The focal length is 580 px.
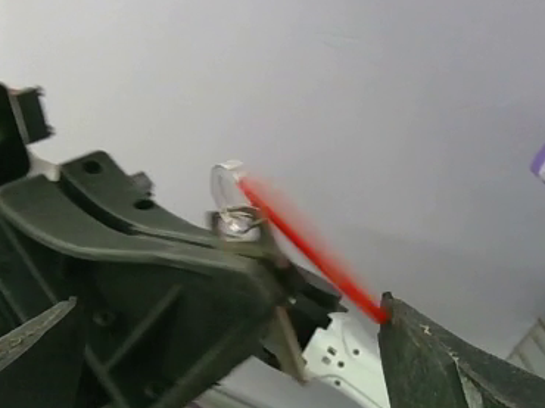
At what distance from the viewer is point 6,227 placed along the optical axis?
20.4 cm

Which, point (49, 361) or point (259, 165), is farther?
point (259, 165)

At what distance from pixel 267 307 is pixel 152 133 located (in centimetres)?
56.5

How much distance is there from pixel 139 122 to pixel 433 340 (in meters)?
0.61

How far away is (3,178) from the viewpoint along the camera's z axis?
234mm

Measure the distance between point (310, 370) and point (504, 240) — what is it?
0.33 meters

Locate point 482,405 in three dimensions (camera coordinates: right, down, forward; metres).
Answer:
(0.030, 0.029, 0.082)

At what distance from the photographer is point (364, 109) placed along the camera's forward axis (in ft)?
2.17

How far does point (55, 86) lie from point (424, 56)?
1.365ft

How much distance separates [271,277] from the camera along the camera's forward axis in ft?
0.48

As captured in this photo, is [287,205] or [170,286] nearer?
[170,286]

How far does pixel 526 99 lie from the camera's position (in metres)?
0.65

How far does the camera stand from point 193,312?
0.17 m

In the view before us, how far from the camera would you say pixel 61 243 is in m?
0.18

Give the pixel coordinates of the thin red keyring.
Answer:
[307,254]

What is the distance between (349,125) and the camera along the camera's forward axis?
670 mm

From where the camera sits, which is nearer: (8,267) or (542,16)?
(8,267)

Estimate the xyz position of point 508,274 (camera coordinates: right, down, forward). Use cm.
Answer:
(29.5, 8.9, 72.5)
